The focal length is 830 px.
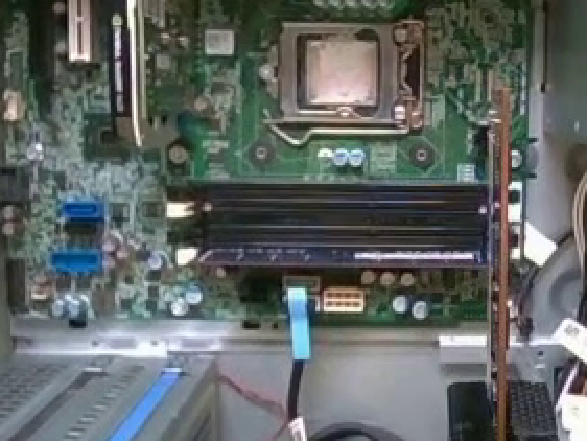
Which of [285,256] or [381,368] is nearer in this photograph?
[285,256]

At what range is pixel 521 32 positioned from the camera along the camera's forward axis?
370 mm

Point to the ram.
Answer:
[502, 237]

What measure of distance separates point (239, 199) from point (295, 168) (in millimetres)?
30

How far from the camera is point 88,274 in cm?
41.3

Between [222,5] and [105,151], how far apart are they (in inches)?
3.45

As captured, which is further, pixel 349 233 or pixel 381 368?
pixel 381 368

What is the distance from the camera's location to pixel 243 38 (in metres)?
0.387

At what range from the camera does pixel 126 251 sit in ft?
1.318

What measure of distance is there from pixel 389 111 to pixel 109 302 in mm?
160

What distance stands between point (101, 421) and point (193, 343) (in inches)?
3.42

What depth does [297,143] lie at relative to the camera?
0.388 meters

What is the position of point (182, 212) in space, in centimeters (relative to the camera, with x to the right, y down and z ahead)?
(-4.9, -0.4, 38.5)

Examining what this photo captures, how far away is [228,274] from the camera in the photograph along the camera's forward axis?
40.4 cm

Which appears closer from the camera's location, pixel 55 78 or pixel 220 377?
pixel 55 78

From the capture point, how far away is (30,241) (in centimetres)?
41.4

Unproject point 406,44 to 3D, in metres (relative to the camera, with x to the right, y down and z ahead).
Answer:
(0.052, -0.081, 0.374)

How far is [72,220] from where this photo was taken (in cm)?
40.3
